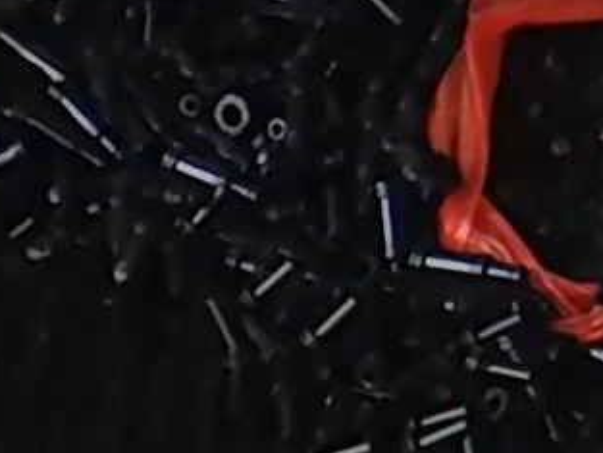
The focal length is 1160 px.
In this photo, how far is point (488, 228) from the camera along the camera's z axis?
0.666m

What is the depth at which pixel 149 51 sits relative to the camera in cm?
83.7

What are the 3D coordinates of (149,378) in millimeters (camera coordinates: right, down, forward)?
(-82, 83, 629)

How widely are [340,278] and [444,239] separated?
0.067 m

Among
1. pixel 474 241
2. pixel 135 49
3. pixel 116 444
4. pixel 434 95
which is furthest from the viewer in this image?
pixel 135 49

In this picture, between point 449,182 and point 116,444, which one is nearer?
point 116,444

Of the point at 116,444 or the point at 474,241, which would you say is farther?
the point at 474,241

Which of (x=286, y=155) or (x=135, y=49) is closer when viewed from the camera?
(x=286, y=155)

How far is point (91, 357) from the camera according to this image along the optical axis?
64.0cm

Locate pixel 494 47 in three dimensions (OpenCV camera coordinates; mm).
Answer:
(121, -112, 729)

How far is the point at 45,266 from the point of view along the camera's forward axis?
0.695 meters

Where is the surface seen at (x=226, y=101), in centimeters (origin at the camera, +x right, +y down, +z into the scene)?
(-4.7, -7.9, 74.6)

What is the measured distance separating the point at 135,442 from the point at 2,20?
359 millimetres

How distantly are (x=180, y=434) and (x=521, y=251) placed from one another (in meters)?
0.217

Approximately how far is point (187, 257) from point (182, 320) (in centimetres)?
6.0

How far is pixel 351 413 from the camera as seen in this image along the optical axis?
61.5 centimetres

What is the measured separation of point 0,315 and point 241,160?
0.175 metres

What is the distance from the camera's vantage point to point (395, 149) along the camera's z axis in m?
0.681

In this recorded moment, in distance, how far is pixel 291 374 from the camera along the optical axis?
626 millimetres

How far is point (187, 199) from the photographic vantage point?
71.7cm

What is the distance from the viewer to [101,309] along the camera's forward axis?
2.184ft

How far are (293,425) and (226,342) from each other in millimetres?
65

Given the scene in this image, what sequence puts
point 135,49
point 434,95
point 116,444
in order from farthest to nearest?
point 135,49, point 434,95, point 116,444
